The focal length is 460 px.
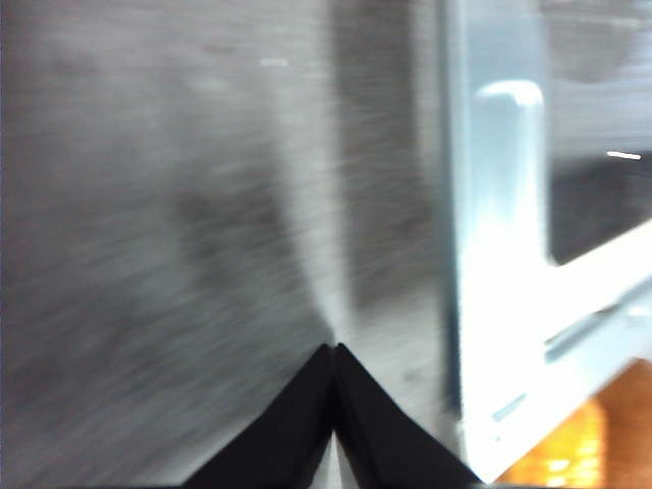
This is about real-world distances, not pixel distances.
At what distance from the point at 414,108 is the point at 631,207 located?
16.2cm

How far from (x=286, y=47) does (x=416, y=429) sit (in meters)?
0.09

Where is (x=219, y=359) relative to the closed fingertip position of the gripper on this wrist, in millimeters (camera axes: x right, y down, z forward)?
(-28, -3, -16)

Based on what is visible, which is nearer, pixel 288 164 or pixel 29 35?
pixel 29 35

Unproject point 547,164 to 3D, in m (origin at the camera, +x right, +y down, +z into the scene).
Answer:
(0.084, -0.032, 0.182)

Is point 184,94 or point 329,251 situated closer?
point 184,94

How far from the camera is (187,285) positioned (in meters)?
0.10

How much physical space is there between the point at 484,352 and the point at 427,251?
0.152 ft

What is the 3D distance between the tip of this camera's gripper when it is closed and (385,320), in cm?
2.3

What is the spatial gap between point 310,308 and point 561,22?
0.487ft

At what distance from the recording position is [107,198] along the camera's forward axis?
9.0 cm

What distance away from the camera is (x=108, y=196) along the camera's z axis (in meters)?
0.09

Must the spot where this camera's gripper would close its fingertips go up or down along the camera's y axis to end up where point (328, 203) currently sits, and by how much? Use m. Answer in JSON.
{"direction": "up", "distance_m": 0.041}

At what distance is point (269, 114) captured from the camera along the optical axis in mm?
109

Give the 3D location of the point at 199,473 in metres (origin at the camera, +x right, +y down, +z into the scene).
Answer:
(-0.021, 0.035, 0.071)

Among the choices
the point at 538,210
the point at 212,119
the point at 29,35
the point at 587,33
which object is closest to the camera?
the point at 29,35

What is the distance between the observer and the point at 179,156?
0.10m

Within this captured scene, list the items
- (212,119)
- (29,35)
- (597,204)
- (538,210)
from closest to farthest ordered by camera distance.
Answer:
(29,35)
(212,119)
(538,210)
(597,204)

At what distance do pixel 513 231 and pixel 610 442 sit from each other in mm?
140

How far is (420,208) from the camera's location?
0.14m

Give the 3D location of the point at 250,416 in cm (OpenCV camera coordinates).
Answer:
(-2.1, 4.2, 11.4)

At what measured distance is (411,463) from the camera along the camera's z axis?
6.9cm

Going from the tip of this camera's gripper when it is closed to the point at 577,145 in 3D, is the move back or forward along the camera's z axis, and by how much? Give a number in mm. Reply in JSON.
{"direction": "forward", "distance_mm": 71}

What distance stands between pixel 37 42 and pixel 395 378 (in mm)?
123

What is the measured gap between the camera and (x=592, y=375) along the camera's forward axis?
134 mm

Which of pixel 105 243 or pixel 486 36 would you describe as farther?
pixel 486 36

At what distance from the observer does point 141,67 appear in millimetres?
91
